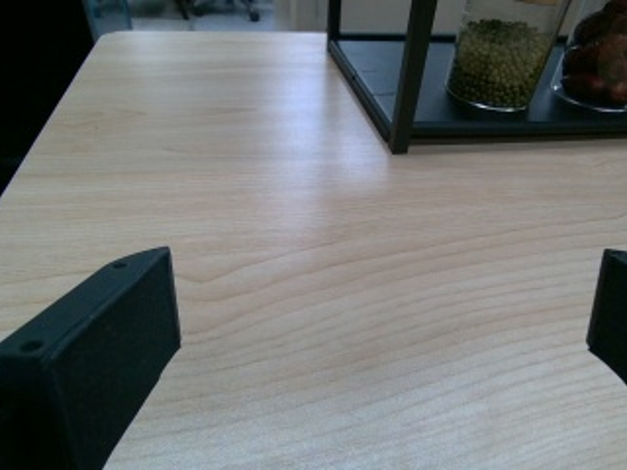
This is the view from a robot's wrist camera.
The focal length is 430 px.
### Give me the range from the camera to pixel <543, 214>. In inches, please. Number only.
8

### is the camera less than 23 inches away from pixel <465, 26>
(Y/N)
Y

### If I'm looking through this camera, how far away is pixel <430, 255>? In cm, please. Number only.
19

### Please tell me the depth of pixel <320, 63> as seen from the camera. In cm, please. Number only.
38

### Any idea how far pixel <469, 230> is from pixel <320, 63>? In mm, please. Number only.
241

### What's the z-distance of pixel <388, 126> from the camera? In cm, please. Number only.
26

